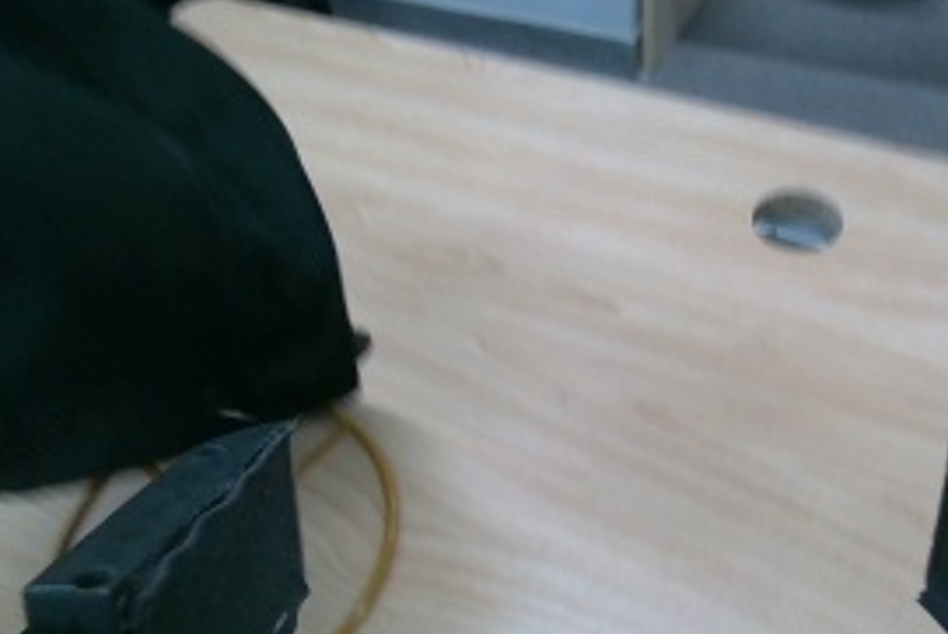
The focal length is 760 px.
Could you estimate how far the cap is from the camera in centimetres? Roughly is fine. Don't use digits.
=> fourteen centimetres
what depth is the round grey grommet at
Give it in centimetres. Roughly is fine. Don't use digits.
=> forty-four centimetres
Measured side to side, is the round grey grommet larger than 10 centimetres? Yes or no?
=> no
